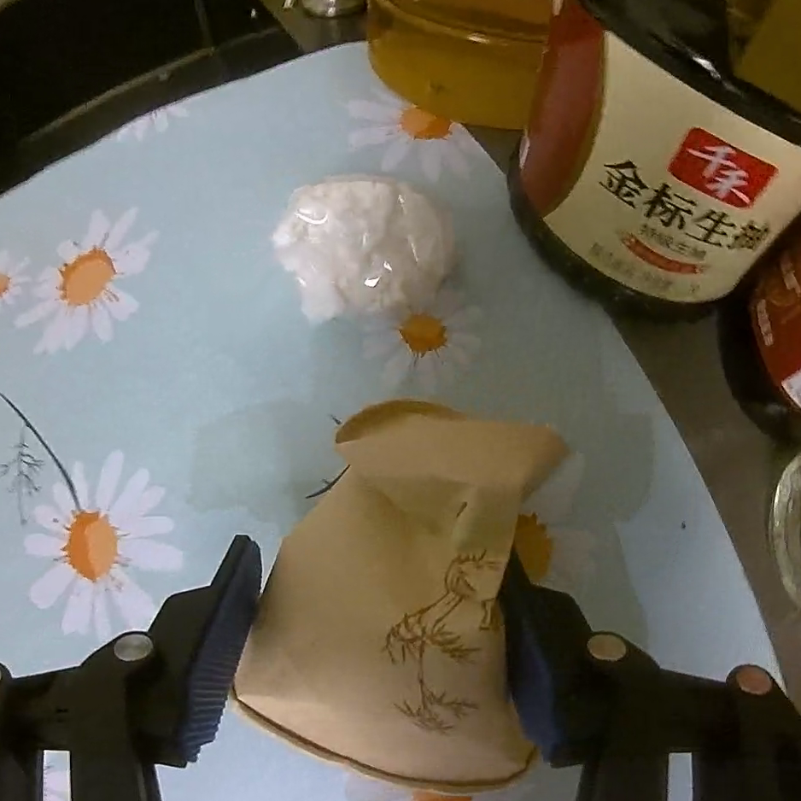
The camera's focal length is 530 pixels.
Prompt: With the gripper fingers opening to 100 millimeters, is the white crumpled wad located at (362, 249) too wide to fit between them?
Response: No

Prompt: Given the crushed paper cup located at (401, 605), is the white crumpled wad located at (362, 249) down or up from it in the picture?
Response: up

